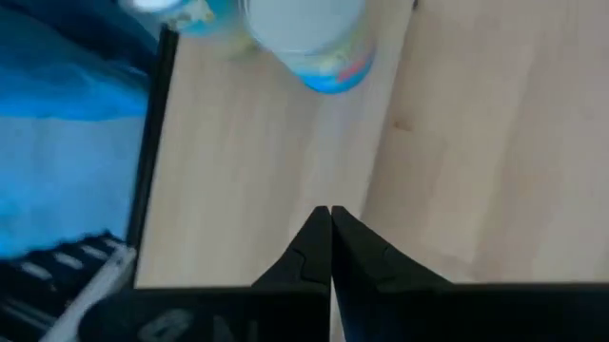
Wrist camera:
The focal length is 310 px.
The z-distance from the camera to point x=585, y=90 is 24 centimeters.
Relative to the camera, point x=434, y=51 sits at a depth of 27 centimeters.
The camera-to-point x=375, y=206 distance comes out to 29 centimeters.
